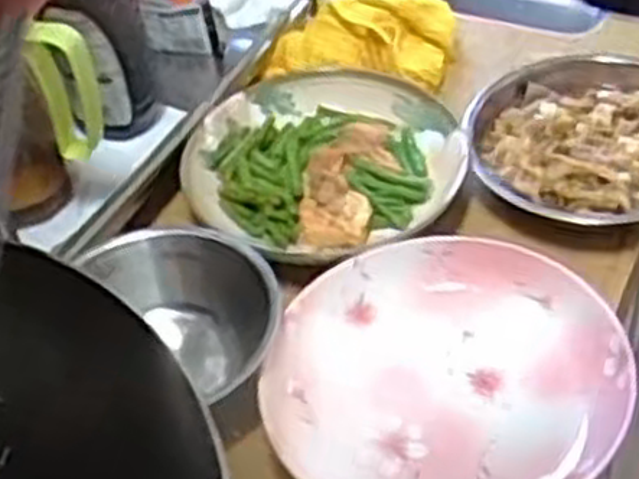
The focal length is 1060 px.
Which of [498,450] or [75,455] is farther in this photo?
[498,450]

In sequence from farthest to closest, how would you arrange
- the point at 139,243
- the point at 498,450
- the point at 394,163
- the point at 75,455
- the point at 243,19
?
the point at 243,19
the point at 394,163
the point at 139,243
the point at 498,450
the point at 75,455

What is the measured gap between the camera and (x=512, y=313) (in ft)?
2.147

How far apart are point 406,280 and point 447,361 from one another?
0.061 m

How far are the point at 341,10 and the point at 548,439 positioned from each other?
0.387 m

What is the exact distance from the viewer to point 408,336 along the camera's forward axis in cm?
65.8

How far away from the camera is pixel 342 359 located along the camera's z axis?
64.8 centimetres

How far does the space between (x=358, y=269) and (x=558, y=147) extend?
0.178 metres

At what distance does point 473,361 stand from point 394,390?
5.2 centimetres

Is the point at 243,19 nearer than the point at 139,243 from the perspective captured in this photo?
No

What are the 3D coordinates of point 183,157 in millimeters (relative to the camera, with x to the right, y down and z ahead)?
(-97, -59, 766)

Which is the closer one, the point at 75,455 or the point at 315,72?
the point at 75,455

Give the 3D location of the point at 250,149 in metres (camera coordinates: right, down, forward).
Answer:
(-0.049, -0.064, 0.756)

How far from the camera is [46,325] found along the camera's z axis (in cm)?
51.9

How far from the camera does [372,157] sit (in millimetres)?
758

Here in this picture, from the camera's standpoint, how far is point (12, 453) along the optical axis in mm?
520

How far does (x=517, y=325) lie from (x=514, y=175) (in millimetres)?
131

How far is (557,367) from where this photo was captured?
0.622 metres

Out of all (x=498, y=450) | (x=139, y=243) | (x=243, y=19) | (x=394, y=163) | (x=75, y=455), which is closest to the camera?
(x=75, y=455)

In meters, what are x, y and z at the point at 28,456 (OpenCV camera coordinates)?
(-0.139, 0.103, 0.515)

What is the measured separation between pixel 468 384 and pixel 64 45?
31.2cm

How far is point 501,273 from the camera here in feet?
2.199

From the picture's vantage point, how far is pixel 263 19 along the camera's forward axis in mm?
868
